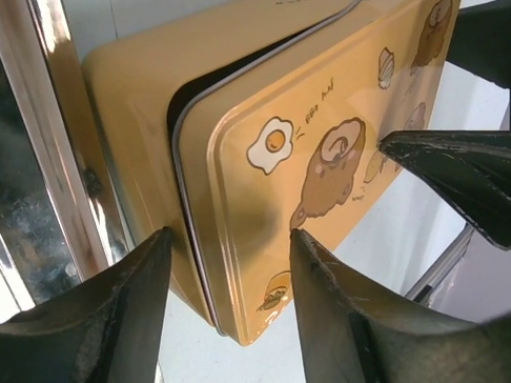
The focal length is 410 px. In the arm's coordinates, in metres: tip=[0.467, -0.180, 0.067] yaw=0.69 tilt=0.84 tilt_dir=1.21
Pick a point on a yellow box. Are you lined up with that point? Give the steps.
Yellow box: pixel (245, 111)
Going straight down, the gripper lands at: (229, 234)
Error right in the picture ≈ -0.005 m (as if seen from straight overhead; perspective puts the point's pixel right of the landing spot)
Error up in the picture ≈ 0.050 m
Picture right, in the arm's axes = (cos(yaw), sin(yaw)) = (cos(0.69), sin(0.69)) = (0.771, 0.637)
Picture up, in the arm's axes = (-sin(yaw), cos(yaw)) = (-0.637, 0.771)
Move = error right × picture right + error up × picture up = -0.005 × (0.771, 0.637) + 0.050 × (-0.637, 0.771) = (-0.036, 0.035) m
New position = tip + move = (0.467, -0.180) + (-0.036, 0.035) = (0.431, -0.145) m
Distance to move = √((-0.036)² + 0.035²) = 0.050 m
Lined up (within 0.02 m)? 0.050 ≥ 0.02, so no
